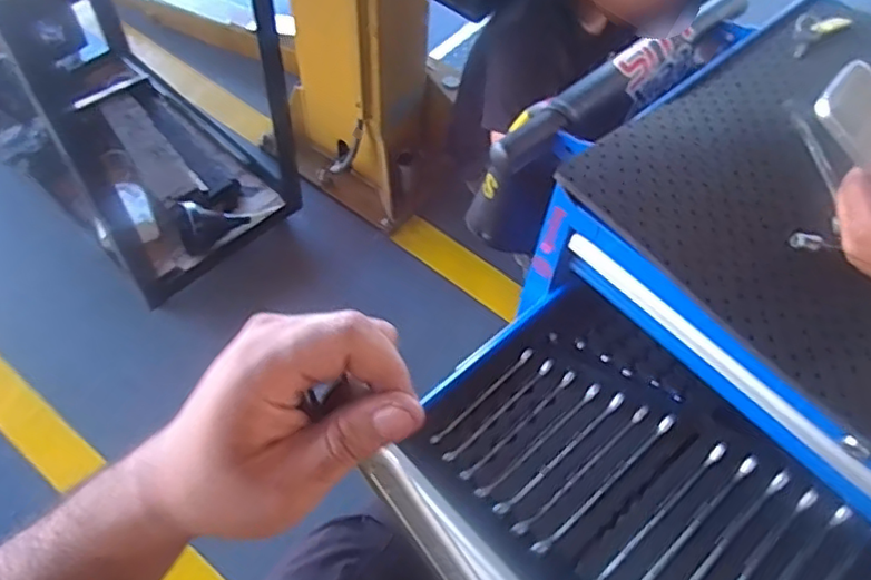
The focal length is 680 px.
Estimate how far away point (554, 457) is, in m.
0.67
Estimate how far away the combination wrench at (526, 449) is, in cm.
67.9
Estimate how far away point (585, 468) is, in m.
0.66
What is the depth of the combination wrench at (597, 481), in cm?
65.7
